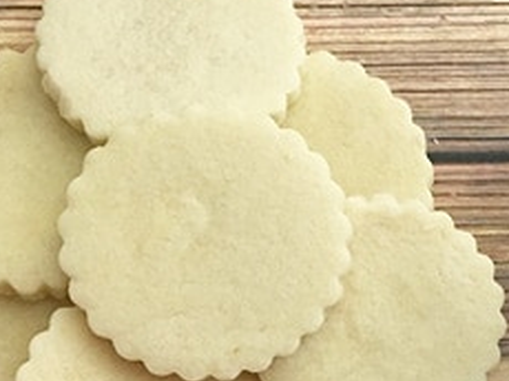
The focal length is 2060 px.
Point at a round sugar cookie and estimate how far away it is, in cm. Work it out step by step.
Position in the image: (204, 242)
Endpoints: (60, 249), (348, 235)
Size in pixels = √((348 - 60)² + (249 - 235)²) = 288 px
True size ≈ 6.6 cm
Distance = focal length · true size / size in pixels = 2060 · 6.6 / 288 = 47.2 cm
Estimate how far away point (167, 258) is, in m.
0.472
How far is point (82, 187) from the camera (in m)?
0.471
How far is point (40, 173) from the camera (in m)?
0.483
